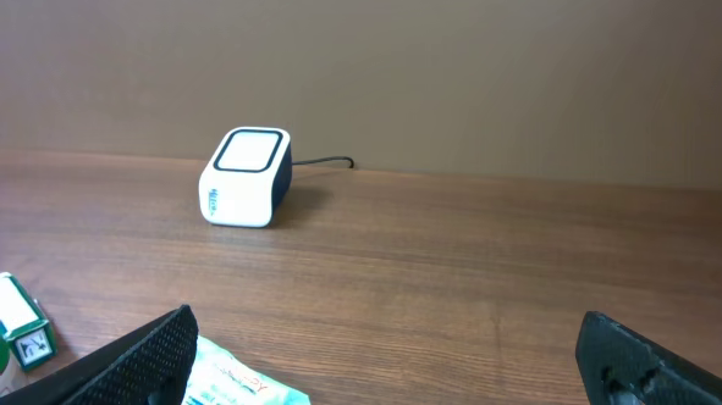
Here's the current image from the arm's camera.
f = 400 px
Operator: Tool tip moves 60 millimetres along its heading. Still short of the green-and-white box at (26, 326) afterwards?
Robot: yes
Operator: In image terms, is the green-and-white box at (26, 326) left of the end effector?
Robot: yes
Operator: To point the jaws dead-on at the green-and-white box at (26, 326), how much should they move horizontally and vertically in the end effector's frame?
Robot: 261 millimetres to the left and 140 millimetres down
